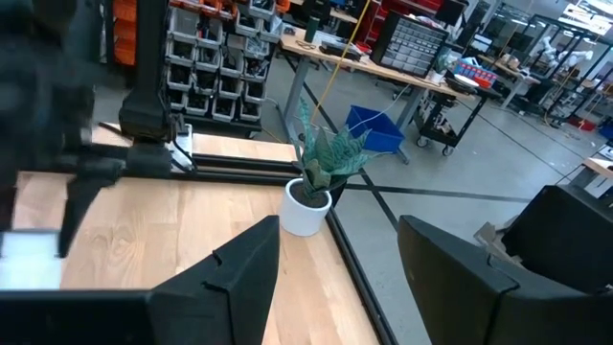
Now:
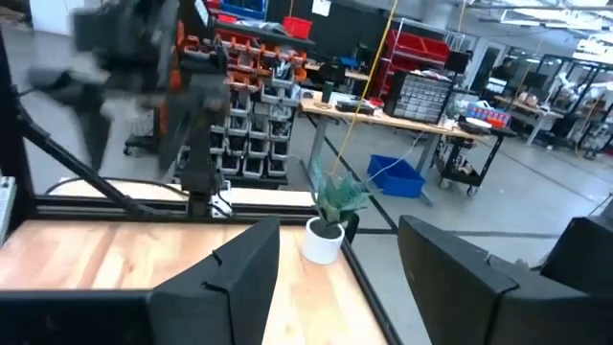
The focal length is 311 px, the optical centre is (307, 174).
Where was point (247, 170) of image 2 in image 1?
[217, 111]
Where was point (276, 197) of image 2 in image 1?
[249, 149]
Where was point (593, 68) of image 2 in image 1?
[576, 35]
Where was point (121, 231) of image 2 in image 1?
[34, 185]
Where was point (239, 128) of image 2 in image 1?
[209, 63]
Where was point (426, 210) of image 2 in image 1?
[402, 167]
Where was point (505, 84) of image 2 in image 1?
[490, 43]
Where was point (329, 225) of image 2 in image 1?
[315, 191]
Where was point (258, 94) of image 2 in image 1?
[232, 23]
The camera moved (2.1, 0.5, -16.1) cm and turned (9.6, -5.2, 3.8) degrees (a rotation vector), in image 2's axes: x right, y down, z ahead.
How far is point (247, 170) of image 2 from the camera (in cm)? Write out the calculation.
Match in image 1: (217, 111)
Lens distortion: small
Without the rotation = (217, 111) rotated by (-9.6, 5.2, -3.8) degrees = (246, 170)
Disparity in x = 246 − 247 = -1 px, too small to triangulate
Depth ≈ 255.4 cm
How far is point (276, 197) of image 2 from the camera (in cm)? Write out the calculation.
Match in image 1: (249, 149)
Lens distortion: small
Without the rotation = (249, 149) rotated by (-9.6, 5.2, -3.8) degrees = (278, 204)
Disparity in y = 204 − 197 = 7 px, too small to triangulate
Depth ≈ 95.0 cm
